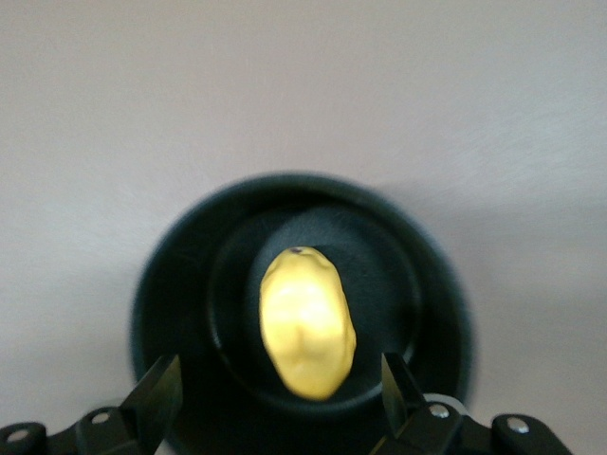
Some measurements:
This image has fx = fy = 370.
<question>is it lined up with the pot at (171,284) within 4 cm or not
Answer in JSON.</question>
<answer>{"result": false}</answer>
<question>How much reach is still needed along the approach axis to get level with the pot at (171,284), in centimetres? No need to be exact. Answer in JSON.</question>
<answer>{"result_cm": 5}</answer>
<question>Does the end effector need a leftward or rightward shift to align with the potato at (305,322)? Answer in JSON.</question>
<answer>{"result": "right"}</answer>
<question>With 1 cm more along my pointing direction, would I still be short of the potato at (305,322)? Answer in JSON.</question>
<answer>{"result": true}</answer>
